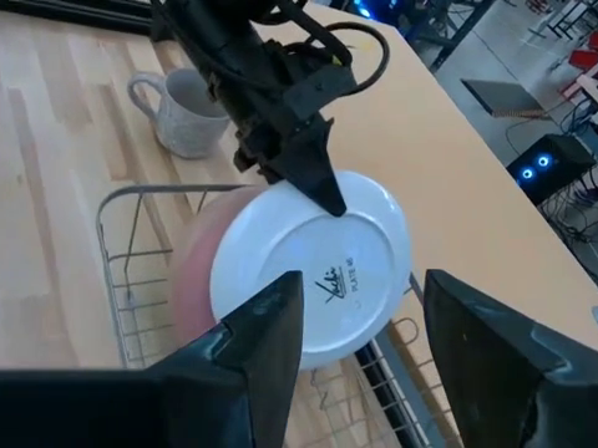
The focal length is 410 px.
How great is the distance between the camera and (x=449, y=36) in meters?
3.503

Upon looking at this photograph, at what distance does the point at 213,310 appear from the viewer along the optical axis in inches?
14.13

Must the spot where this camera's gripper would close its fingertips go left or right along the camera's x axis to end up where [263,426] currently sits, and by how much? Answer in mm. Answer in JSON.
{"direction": "left", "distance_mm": 24}

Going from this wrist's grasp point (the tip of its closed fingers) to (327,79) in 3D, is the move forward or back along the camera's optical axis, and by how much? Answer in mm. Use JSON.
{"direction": "forward", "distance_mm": 200}

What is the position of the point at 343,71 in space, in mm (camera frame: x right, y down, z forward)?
(35, -119, 315)

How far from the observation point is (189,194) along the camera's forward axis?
0.579 m

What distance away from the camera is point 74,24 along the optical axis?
67.4 cm

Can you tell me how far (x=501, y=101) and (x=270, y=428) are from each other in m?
4.155

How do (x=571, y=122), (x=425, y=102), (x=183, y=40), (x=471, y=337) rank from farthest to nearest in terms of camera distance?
(x=571, y=122) → (x=425, y=102) → (x=183, y=40) → (x=471, y=337)

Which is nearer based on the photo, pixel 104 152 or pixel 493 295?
pixel 104 152

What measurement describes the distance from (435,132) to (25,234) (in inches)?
36.73

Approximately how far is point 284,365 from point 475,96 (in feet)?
12.886

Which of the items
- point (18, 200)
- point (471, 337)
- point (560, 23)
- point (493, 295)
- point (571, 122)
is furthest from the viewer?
point (560, 23)

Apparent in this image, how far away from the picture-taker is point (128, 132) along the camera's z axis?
1.954 feet

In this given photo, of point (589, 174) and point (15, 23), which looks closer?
point (15, 23)

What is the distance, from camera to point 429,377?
578 millimetres

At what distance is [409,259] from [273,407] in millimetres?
352

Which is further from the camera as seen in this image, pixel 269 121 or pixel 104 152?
pixel 104 152

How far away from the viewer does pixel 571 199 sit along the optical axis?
2.980 metres

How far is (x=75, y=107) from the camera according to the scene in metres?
0.578

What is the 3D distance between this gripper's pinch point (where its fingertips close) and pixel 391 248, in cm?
29.3

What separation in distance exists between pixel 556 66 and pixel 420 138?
5.104m

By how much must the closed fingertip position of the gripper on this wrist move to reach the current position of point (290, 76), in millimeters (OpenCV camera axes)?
(-24, -134, 210)

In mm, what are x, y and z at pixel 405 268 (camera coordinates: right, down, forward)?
(109, 45, 406)

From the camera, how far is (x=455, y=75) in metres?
3.537

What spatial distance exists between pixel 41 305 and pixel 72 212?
11.8 cm

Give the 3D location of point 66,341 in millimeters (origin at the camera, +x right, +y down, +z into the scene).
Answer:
(-225, 115, 410)
